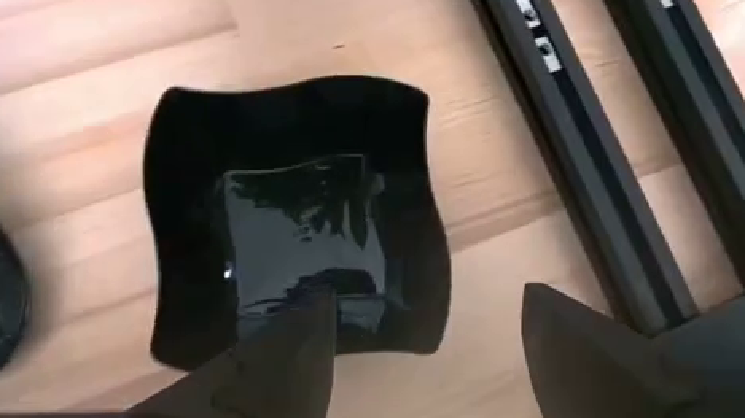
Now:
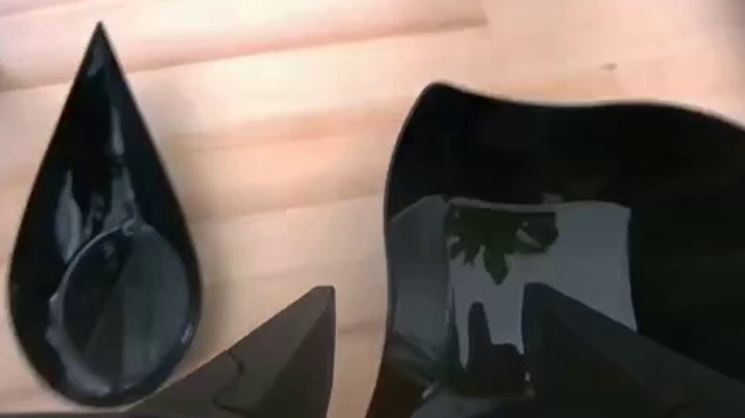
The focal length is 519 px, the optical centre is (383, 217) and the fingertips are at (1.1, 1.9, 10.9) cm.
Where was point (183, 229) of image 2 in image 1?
[4, 238]
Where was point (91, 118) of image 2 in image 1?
out of view
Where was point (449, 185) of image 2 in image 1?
[213, 164]
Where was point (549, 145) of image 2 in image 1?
[277, 119]
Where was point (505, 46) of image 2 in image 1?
[254, 43]
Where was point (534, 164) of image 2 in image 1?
[275, 135]
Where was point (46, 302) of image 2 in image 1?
out of view
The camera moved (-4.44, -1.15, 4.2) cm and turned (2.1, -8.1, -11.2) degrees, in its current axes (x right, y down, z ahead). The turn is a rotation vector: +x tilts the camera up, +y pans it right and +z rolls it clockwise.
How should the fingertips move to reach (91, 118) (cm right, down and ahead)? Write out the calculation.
In image 1: out of view, so can't triangulate
Estimated depth ≈ 13.9 cm
Right of the camera = (x − centre x) × depth / focal length = (91 − 383) × 13.9 / 519 = -7.8 cm
Down from the camera = (y − centre y) × depth / focal length = (118 − 217) × 13.9 / 519 = -2.7 cm
From the fingertips = (right, down, depth) − fingertips = (-7.8, -2.7, 13.9) − (1.1, 1.9, 10.9) = (-8.9, -4.6, 3.0) cm
Between the fingers? no
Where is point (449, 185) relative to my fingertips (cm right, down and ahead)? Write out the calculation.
In image 1: (213, 164)
Lens distortion: small
With the camera's turn undone = (213, 164) rotated by (-2.1, 8.1, 11.2) degrees = (302, 161)
Shift in x = 302 − 449 = -147 px
Pixels from centre = 302 − 383 = -81 px
Depth = (focal length × move right − pixels from centre × move ahead) / shift = (519 × (-4.44) − (-81) × 4.2) / (-147) = (-2304.36 − (-340.2)) / (-147) = -1964.16 / (-147) = 13.4 cm
Right of the camera = (x − centre x) × depth / focal length = (449 − 383) × 13.4 / 519 = 1.7 cm
Down from the camera = (y − centre y) × depth / focal length = (185 − 217) × 13.4 / 519 = -0.8 cm
From the fingertips = (right, down, depth) − fingertips = (1.7, -0.8, 13.4) − (1.1, 1.9, 10.9) = (0.6, -2.7, 2.5) cm
Between the fingers? no
